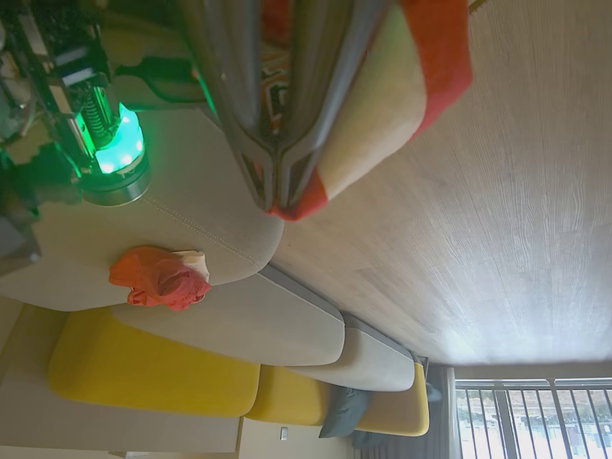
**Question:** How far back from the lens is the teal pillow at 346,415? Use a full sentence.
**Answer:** The range from the camera to the teal pillow at 346,415 is 2.48 m.

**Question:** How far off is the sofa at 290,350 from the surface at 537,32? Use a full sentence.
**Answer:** The surface at 537,32 and the sofa at 290,350 are 1.35 m apart.

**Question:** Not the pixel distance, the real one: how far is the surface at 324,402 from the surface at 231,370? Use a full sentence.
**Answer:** The surface at 324,402 and the surface at 231,370 sit about 1.02 m from each other.

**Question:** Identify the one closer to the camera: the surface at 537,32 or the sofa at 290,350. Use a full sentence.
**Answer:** Of the surface at 537,32 and the sofa at 290,350, nearest the camera position is the surface at 537,32.

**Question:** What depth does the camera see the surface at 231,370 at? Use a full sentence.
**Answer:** The image puts the surface at 231,370 at a depth of 1.77 m.

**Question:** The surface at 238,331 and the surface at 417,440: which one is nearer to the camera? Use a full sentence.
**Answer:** Looking at the surface at 238,331 and the surface at 417,440, what sits nearer the lens is the surface at 238,331.

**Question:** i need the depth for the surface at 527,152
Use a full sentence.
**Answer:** The surface at 527,152 has a depth from the camera of 0.84 m.

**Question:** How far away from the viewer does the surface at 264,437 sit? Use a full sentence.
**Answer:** The z-distance from the camera to the surface at 264,437 is 2.28 m.

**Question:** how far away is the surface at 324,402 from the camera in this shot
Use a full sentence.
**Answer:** The z-distance from the camera to the surface at 324,402 is 2.42 m.

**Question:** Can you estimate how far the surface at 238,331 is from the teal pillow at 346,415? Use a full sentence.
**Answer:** distance from the teal pillow at 346,415 to the surface at 238,331 is roughly 1.78 m

